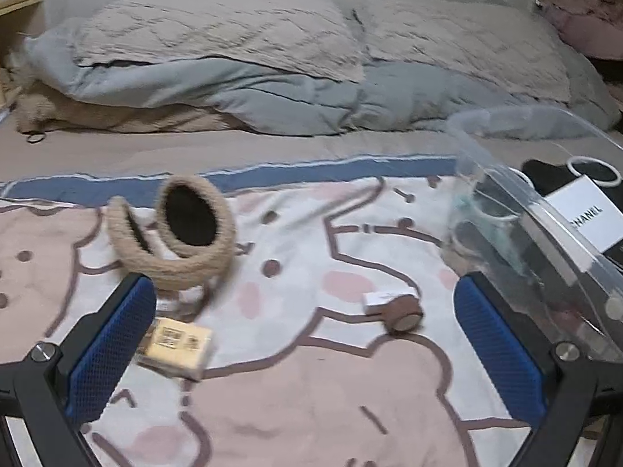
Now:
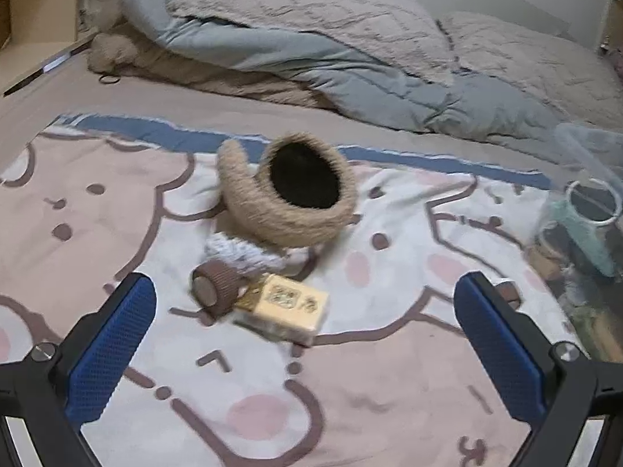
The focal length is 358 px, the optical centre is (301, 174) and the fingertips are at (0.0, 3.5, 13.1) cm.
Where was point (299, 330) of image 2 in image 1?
[183, 368]
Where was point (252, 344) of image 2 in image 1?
[154, 381]
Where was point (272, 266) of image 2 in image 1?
[164, 310]
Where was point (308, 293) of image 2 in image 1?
[191, 333]
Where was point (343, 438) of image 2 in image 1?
[229, 462]
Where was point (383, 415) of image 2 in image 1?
[269, 440]
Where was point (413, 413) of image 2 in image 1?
[299, 438]
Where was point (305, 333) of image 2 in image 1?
[189, 370]
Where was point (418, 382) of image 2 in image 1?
[305, 408]
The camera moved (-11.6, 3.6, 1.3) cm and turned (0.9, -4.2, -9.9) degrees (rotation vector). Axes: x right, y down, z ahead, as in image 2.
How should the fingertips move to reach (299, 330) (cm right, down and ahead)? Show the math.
Same point in image 1: (183, 368)
Lens distortion: too large to triangulate
Depth ≈ 27.8 cm
Right of the camera ≈ -0.2 cm
Down from the camera ≈ 13.0 cm
From the fingertips = (right, down, depth) - fingertips = (-0.2, 13.0, 27.8) - (0.0, 3.5, 13.1) = (-0.2, 9.5, 14.7) cm
If I closed now, would that point be between the fingertips? no
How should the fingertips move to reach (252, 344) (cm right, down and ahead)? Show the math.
Same point in image 1: (154, 381)
Lens distortion: too large to triangulate
Depth ≈ 28.3 cm
Right of the camera ≈ -4.2 cm
Down from the camera ≈ 14.8 cm
From the fingertips = (right, down, depth) - fingertips = (-4.2, 14.8, 28.3) - (0.0, 3.5, 13.1) = (-4.2, 11.3, 15.2) cm
If I closed now, would that point be between the fingertips? no
